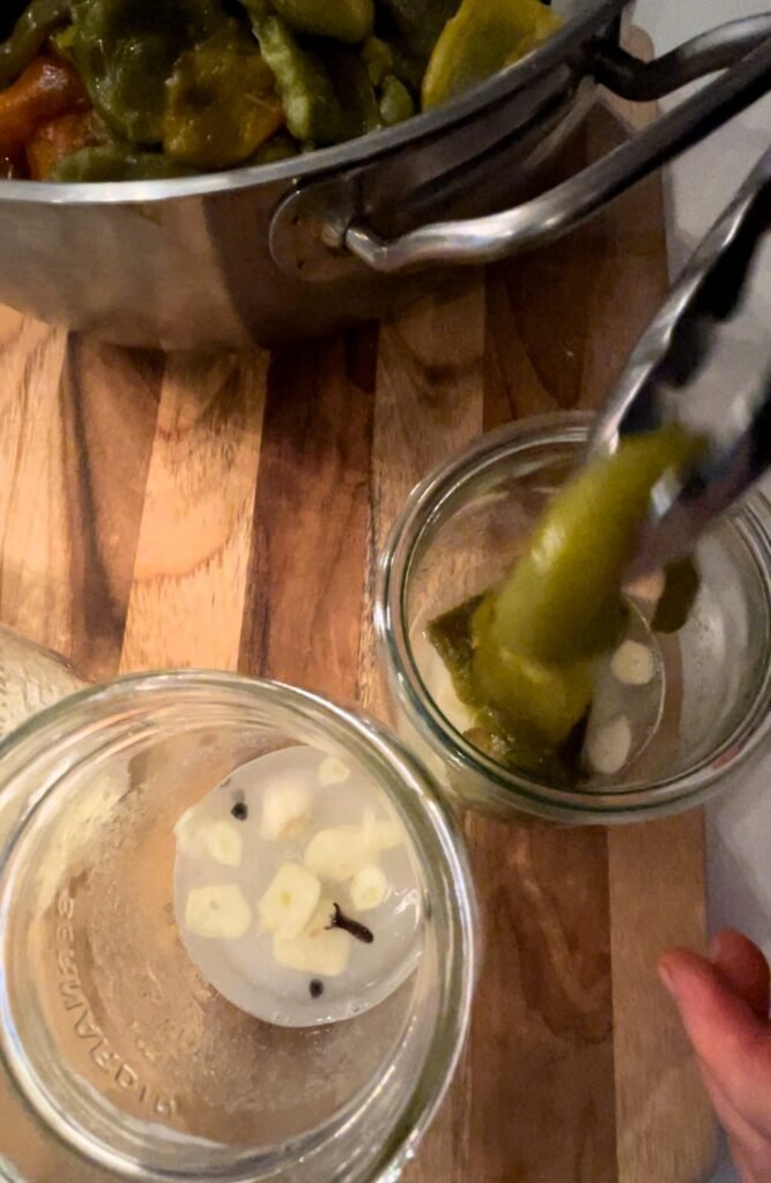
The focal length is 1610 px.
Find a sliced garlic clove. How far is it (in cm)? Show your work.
Pixel: (317, 945)
Edge pixels: (280, 965), (346, 932)
Apparent span = √((346 − 280)² + (965 − 932)²) = 74 px
True span ≈ 1.9 cm
Depth = focal length × true span / apparent span = 1610 × 1.9 / 74 = 41.3 cm
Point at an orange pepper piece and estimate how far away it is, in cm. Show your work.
Pixel: (61, 141)
Edge pixels: (28, 162), (97, 116)
Apparent span = √((97 − 28)² + (162 − 116)²) = 83 px
True span ≈ 2.6 cm
Depth = focal length × true span / apparent span = 1610 × 2.6 / 83 = 50.4 cm
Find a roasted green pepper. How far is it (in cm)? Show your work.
Pixel: (560, 601)
Edge pixels: (488, 727), (666, 429)
Apparent span = √((666 − 488)² + (727 − 429)²) = 347 px
True span ≈ 8.7 cm
Depth = focal length × true span / apparent span = 1610 × 8.7 / 347 = 40.4 cm
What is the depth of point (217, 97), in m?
0.478
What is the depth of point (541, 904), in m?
0.472
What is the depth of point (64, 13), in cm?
50.2
